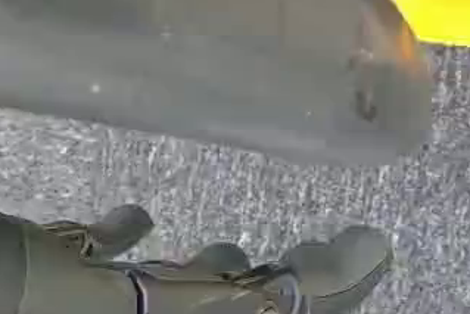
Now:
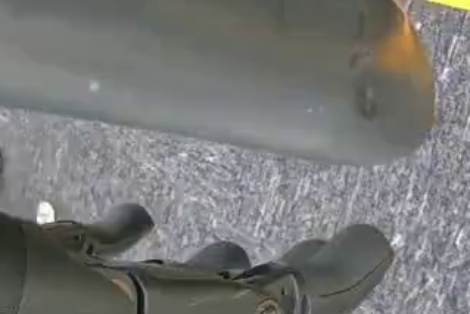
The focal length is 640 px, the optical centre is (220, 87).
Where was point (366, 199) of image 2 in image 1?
[212, 206]
